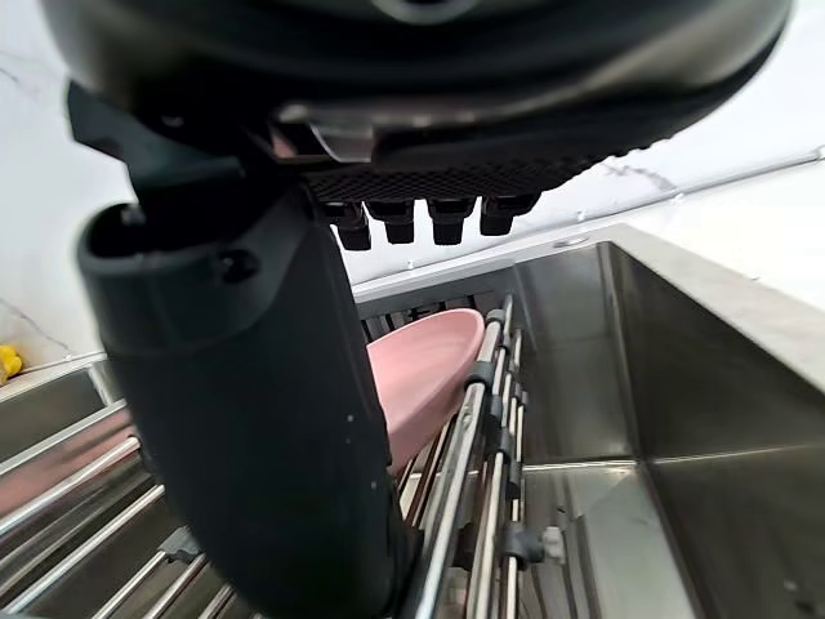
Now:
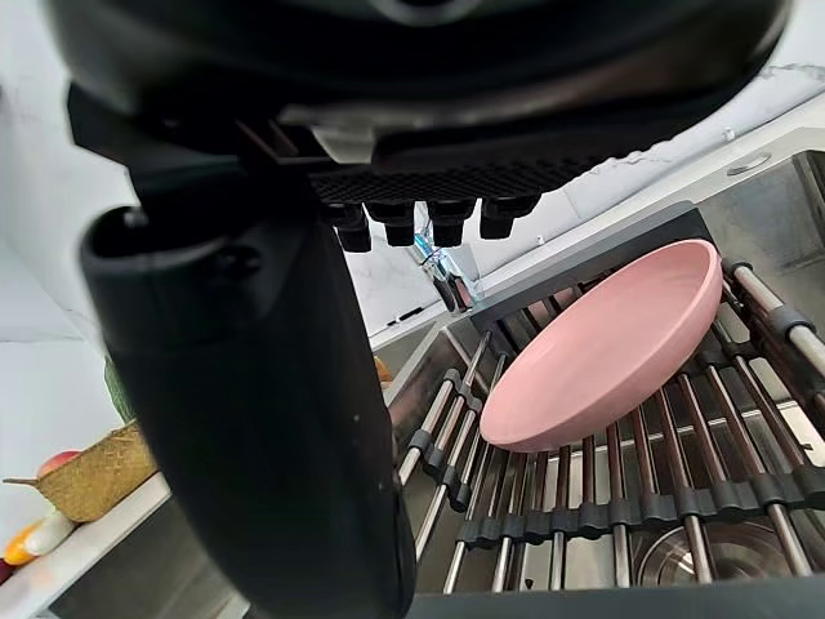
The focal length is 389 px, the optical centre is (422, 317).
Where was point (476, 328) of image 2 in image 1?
hidden
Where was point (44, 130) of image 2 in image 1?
out of view
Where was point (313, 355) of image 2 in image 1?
on the gripper
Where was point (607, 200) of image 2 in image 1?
[473, 244]
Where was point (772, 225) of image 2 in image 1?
[572, 300]
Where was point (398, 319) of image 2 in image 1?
hidden
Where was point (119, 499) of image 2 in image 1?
out of view
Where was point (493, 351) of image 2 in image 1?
hidden
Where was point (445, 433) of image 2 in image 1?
hidden
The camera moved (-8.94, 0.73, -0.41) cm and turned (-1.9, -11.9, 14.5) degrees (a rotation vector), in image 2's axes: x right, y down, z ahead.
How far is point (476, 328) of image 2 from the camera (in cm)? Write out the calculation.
Same point in image 1: hidden, so can't triangulate
Depth by eye ≈ 43.1 cm
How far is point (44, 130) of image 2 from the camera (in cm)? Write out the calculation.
Same point in image 1: out of view, so can't triangulate
Depth by eye ≈ 79.4 cm
